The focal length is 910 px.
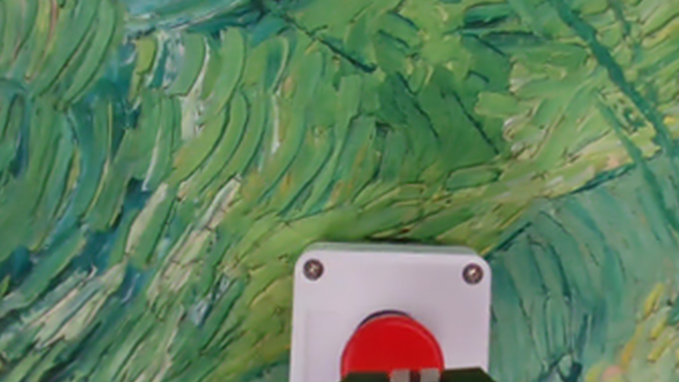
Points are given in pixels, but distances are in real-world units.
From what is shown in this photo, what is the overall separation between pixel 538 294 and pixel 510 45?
0.362 feet

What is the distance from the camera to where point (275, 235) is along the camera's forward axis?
40.1 cm

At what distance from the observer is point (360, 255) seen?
1.092 ft

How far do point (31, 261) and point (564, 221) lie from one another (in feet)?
0.758

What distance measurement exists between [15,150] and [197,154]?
0.077 metres

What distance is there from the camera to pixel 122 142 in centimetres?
40.2

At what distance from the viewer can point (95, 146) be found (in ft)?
1.322

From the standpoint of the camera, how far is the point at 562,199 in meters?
0.396

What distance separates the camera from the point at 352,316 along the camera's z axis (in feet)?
1.091

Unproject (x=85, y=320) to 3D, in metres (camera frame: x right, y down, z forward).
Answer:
(-0.108, 0.055, 0.406)

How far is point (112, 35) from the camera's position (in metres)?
0.401

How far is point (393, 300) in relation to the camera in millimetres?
332

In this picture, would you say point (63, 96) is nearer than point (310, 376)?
No

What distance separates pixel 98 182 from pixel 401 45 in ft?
0.470

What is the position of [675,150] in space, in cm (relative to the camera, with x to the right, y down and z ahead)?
(14.9, -1.8, 39.4)

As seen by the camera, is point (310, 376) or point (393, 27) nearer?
point (310, 376)

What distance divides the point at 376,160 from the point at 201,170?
0.076m

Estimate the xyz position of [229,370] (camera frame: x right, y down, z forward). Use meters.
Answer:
(-0.047, 0.077, 0.404)

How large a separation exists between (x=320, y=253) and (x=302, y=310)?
0.84 inches

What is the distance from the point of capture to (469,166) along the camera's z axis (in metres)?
0.398

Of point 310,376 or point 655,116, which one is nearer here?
point 310,376
